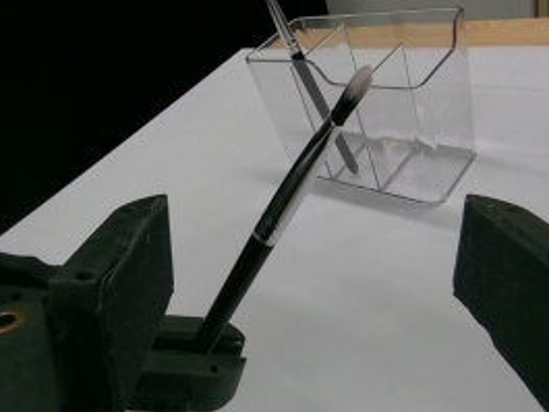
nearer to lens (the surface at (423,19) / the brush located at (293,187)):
the brush located at (293,187)
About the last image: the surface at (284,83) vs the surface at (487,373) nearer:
the surface at (487,373)
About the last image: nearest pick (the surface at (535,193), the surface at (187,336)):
the surface at (187,336)
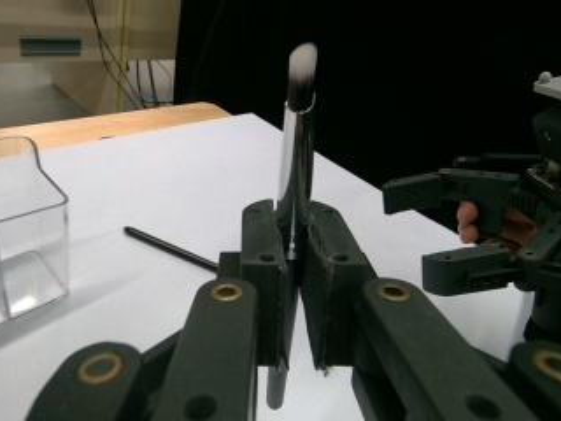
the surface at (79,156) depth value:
40.6 cm
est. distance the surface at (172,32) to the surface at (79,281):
168.8 cm
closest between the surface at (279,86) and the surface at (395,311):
the surface at (395,311)
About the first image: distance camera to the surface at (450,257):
25.0 cm
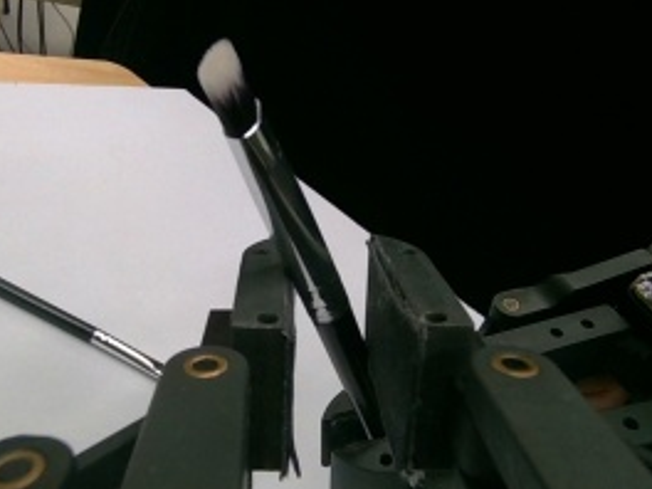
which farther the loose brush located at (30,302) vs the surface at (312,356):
the surface at (312,356)
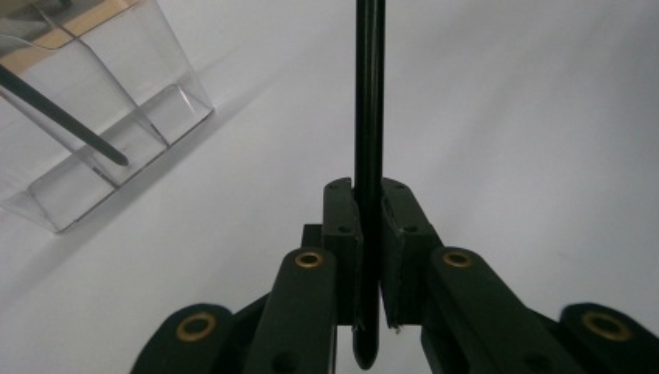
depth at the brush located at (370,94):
7.7 cm
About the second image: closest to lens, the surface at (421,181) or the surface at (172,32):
the surface at (421,181)
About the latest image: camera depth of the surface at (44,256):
19.8 cm
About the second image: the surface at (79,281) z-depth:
27.9 cm
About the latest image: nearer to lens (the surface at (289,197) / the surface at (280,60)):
the surface at (289,197)
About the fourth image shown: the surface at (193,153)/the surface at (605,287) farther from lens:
the surface at (193,153)
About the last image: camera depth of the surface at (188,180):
21.6 cm
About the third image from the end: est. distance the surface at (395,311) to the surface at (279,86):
140.3 cm
